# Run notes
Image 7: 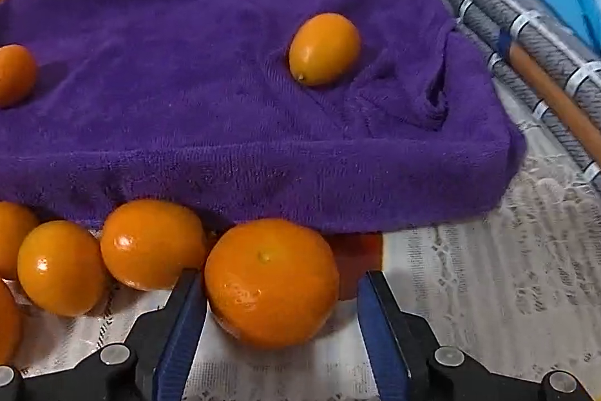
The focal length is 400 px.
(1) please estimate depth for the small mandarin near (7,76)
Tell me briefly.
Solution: Approximately 7.4 inches.
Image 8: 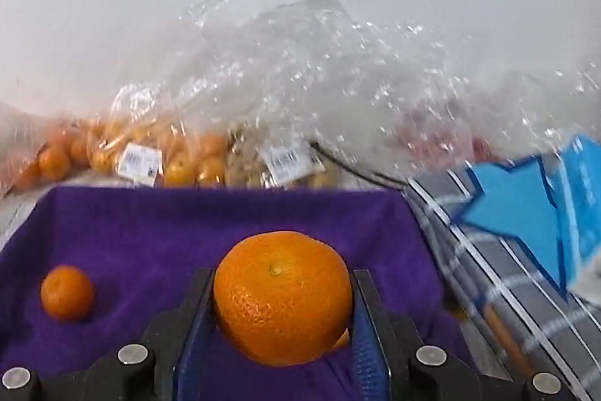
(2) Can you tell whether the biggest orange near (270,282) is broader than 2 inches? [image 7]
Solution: no
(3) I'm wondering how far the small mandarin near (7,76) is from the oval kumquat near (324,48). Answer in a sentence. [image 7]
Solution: They're about 7.2 inches apart.
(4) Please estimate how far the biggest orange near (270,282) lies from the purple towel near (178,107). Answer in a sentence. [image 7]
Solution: The distance is about 4.6 inches.
